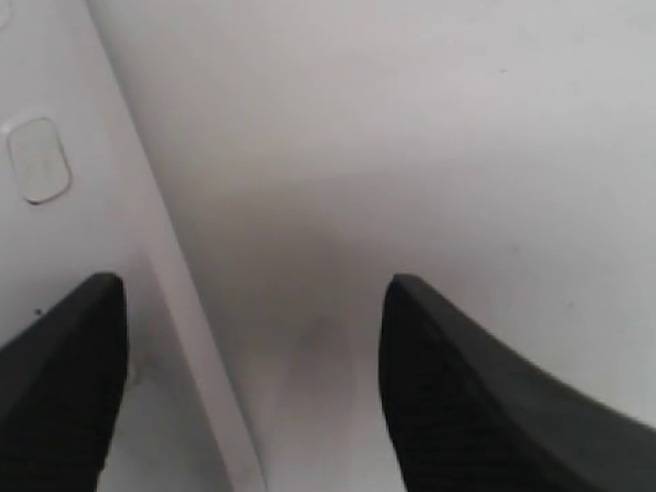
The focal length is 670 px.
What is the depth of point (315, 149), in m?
0.157
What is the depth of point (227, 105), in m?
0.164
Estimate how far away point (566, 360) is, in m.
0.139
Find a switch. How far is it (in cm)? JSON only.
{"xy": [37, 160], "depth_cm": 14.2}
